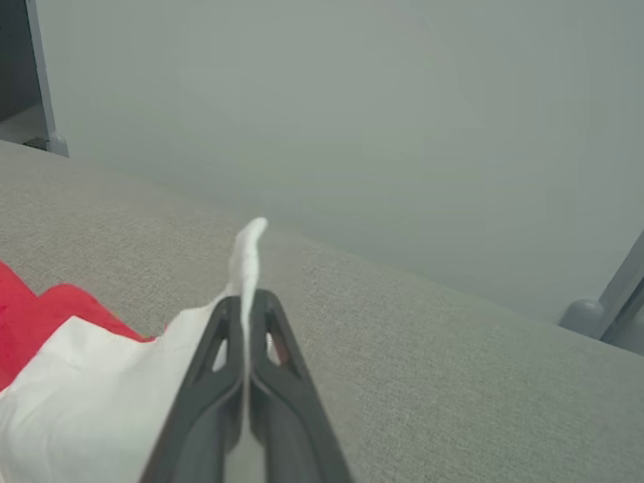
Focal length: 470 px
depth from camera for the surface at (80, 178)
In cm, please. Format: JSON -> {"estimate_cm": 47.1}
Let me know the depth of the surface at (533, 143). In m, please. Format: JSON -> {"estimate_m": 0.608}
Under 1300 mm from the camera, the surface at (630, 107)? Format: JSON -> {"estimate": true}
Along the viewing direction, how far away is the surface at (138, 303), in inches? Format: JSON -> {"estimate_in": 12.6}
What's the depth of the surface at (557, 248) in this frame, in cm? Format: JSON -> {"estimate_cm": 66.5}
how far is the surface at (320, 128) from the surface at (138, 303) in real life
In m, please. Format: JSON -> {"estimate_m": 0.434}
